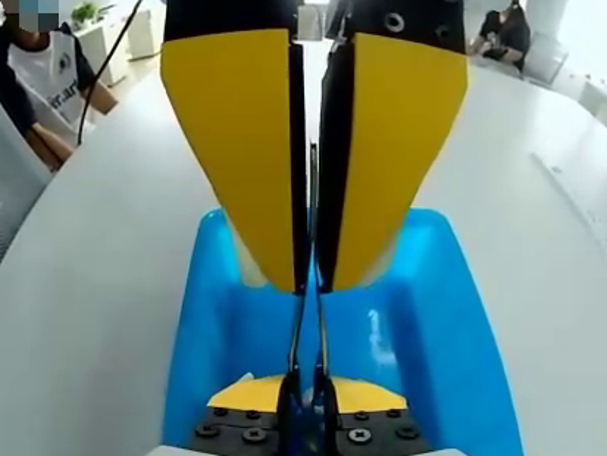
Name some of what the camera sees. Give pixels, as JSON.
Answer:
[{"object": "tweezers", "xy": [312, 305]}]

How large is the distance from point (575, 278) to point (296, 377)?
0.791 ft

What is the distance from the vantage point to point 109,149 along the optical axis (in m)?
0.285

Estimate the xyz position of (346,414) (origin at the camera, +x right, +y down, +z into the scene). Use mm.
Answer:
(12, 52, 76)

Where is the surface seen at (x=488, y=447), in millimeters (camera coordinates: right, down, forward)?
(70, 83, 80)

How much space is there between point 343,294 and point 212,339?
0.076 metres

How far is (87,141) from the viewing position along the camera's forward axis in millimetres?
302

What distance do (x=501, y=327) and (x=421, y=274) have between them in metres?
0.070

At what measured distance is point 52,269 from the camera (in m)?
0.174

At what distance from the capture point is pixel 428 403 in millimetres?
124

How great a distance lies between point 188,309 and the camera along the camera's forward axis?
0.350ft

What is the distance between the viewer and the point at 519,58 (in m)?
1.408

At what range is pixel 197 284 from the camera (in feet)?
0.386

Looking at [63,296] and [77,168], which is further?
[77,168]

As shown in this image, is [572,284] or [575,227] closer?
[572,284]

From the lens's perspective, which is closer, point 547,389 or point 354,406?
point 354,406

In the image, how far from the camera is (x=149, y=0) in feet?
9.090

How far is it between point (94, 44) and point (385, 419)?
3.333 metres
